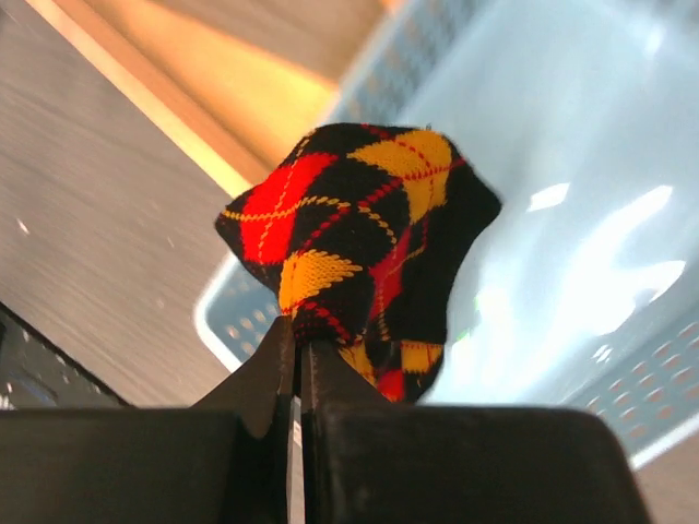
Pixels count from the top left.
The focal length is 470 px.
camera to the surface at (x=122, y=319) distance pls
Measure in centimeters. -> Approximately 43 centimeters.
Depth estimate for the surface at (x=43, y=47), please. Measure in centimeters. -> Approximately 41 centimeters.
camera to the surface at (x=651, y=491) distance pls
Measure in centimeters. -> That's 29 centimeters.
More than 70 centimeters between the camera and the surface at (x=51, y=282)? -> no
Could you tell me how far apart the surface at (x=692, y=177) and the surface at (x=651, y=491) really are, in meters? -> It's about 0.18 meters.
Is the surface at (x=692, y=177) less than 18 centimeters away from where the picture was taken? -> no
